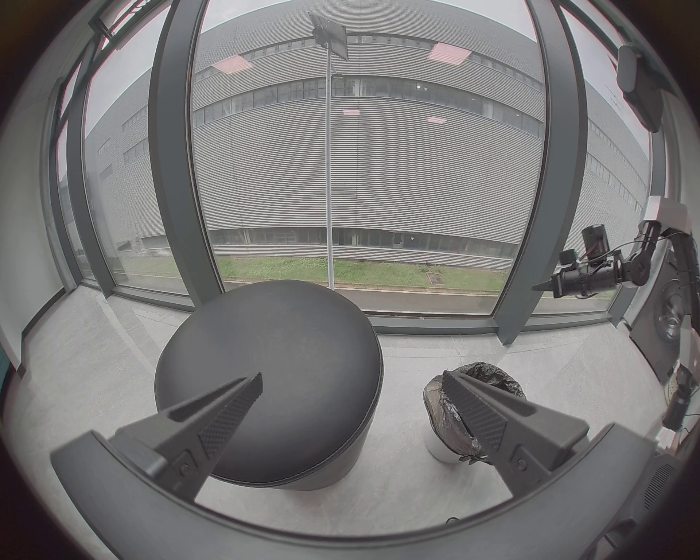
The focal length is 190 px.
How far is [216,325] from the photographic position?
0.23 m

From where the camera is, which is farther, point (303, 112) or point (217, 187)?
point (217, 187)

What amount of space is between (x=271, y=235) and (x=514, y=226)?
3.269 ft

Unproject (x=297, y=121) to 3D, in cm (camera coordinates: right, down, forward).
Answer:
(-17.6, -52.0, 49.1)

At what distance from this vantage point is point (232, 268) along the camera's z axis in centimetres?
79.4

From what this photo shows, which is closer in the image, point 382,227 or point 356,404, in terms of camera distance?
point 356,404

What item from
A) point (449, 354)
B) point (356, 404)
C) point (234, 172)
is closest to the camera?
point (356, 404)

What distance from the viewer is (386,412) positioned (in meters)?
0.52

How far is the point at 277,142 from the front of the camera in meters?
0.53

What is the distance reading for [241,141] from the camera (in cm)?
51.7

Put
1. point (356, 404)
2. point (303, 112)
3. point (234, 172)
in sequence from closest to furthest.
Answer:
point (356, 404)
point (303, 112)
point (234, 172)

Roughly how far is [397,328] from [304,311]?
2.037 ft

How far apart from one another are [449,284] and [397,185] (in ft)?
1.56

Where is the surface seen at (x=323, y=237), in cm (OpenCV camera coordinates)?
(-10.6, -16.8, 70.8)

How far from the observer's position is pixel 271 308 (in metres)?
0.26

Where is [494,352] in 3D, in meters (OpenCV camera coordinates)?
(0.646, 0.325, 0.699)

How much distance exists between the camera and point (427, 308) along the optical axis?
84.6 centimetres

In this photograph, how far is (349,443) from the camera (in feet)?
0.45

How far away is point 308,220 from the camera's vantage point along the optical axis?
668mm

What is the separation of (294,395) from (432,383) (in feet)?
1.27

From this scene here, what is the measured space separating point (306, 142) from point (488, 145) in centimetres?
62.6

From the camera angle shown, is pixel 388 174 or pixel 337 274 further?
pixel 337 274

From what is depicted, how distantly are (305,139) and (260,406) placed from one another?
0.70 metres
